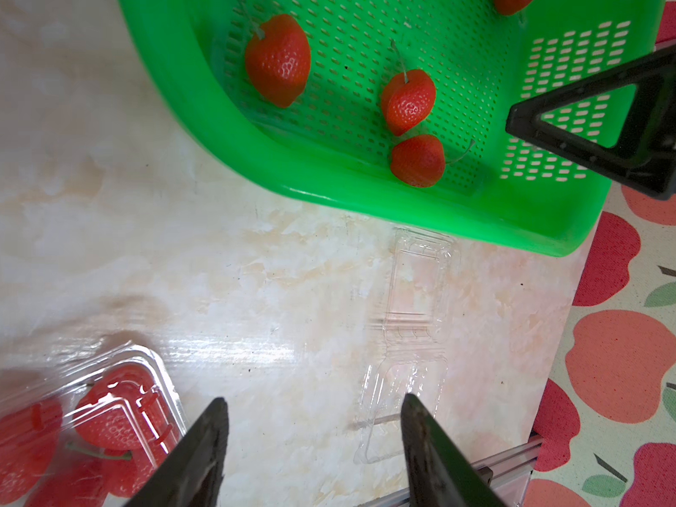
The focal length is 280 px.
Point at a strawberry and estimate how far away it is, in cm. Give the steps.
Location: (277, 51)
Edge pixels: (251, 83), (307, 40)
Apparent span = sqrt((307 - 251)**2 + (83 - 40)**2) = 71 px
True span ~ 3.8 cm
Distance from the camera = focal length * true span / apparent span = 280 * 3.8 / 71 = 15.0 cm
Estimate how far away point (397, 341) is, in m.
0.304
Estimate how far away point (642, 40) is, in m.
0.237
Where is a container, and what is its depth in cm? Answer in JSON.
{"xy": [80, 437], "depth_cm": 16.2}
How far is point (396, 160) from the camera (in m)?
0.232
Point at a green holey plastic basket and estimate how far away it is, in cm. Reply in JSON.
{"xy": [516, 197], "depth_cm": 28.7}
